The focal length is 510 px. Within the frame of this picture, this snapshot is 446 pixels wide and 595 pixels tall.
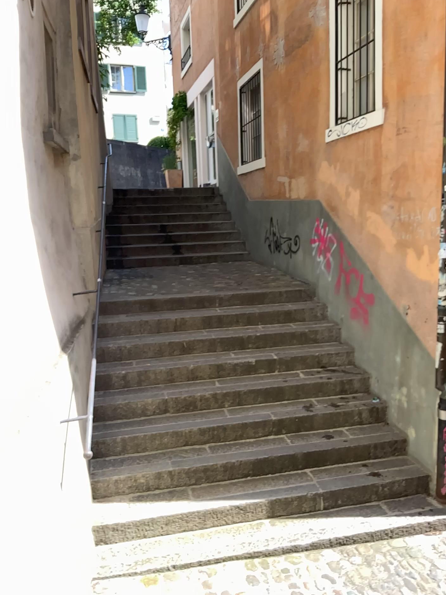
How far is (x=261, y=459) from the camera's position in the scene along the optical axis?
13.2 ft

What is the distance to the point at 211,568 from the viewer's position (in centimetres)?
322

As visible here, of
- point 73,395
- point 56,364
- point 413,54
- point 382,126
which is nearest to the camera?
point 56,364

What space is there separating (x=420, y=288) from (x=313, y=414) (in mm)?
1405

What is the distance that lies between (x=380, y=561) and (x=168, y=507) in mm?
1455

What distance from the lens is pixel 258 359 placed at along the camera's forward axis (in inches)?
193

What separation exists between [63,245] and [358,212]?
2736 mm

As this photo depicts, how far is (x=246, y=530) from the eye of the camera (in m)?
3.55

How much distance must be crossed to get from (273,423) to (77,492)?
182 centimetres

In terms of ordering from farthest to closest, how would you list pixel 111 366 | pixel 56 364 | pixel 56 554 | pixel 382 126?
pixel 111 366 > pixel 382 126 > pixel 56 364 > pixel 56 554

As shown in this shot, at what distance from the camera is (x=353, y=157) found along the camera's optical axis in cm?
486

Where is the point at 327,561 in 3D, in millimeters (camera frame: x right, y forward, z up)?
(676, 3293, -1705)

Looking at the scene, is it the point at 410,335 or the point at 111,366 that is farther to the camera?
the point at 111,366

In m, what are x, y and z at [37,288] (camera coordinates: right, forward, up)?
(-1.13, 3.11, 0.06)

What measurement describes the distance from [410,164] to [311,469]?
2.53m

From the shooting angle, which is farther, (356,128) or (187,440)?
(356,128)

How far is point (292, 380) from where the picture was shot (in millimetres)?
4700

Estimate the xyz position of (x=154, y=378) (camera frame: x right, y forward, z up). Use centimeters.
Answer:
(-62, 459, -73)

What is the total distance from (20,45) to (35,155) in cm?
76

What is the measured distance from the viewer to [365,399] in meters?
4.59

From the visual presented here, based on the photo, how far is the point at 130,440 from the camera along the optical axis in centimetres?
407

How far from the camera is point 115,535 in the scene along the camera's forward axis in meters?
3.48

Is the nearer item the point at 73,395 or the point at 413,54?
the point at 73,395
